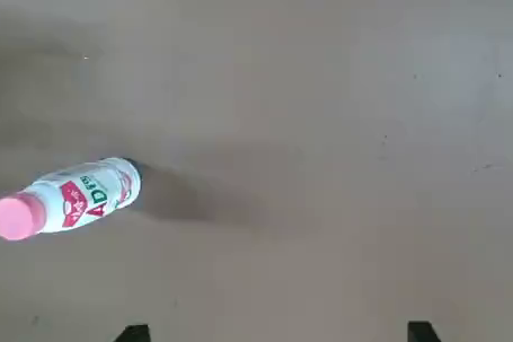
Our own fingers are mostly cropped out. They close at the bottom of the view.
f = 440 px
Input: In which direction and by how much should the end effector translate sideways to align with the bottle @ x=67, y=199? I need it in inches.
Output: 8.9in left.
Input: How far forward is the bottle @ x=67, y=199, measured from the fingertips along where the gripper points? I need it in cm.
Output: About 26.7cm.
